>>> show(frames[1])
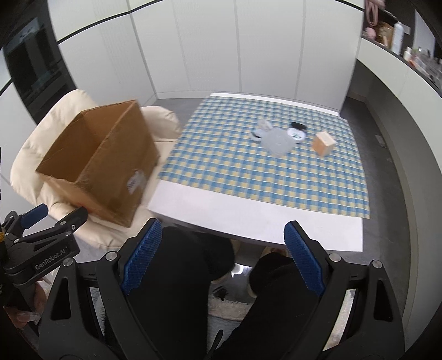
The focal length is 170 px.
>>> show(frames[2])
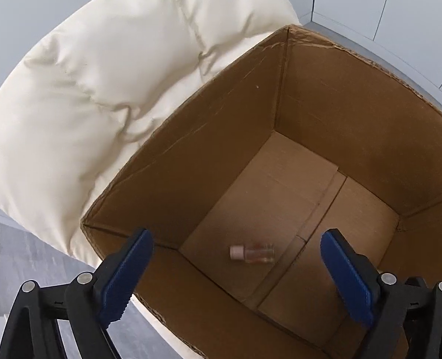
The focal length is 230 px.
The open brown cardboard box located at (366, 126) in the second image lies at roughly 23.2 cm from the camera.
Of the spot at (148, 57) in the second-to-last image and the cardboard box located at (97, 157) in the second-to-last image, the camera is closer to the cardboard box located at (97, 157) in the second-to-last image.
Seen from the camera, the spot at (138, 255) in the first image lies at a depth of 7.6 cm.
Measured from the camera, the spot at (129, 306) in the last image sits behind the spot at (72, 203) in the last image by 52.1 cm.
